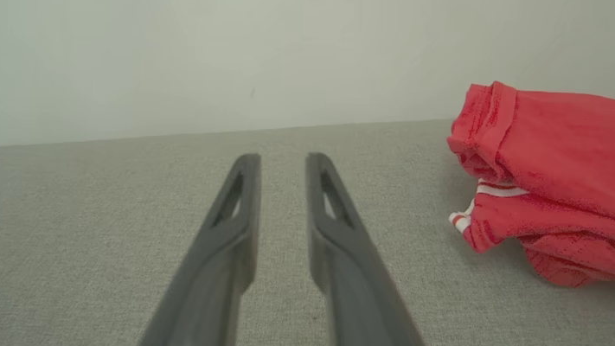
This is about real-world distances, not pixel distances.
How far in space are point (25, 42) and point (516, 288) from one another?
2.316ft

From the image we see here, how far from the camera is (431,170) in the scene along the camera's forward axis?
39.3cm

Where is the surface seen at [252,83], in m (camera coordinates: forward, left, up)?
(0.632, 0.084, 0.136)

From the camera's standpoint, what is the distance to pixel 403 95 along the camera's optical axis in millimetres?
629

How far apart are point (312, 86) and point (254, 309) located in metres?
0.419

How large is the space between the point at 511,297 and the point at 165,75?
54.7 centimetres

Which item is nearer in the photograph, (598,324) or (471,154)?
(598,324)

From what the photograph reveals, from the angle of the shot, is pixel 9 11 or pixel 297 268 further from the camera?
pixel 9 11

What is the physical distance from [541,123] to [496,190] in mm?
71

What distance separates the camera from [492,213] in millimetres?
274

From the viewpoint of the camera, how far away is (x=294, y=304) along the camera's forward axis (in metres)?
0.273

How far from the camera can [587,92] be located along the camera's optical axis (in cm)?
61.1

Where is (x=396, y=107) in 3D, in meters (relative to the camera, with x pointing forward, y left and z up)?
(0.639, -0.133, 0.100)

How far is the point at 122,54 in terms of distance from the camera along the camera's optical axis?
0.618 m

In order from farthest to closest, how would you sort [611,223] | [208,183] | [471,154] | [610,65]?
[610,65] → [208,183] → [471,154] → [611,223]

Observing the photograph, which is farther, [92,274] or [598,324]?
[92,274]

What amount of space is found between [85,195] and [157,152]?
9.8 cm

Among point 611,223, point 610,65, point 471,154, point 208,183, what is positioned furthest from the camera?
point 610,65

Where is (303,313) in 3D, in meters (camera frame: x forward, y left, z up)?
(0.267, 0.003, -0.086)

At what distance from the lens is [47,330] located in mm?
273

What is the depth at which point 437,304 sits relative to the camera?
0.265m

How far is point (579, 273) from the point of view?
0.266 metres

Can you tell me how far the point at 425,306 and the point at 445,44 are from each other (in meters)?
0.435
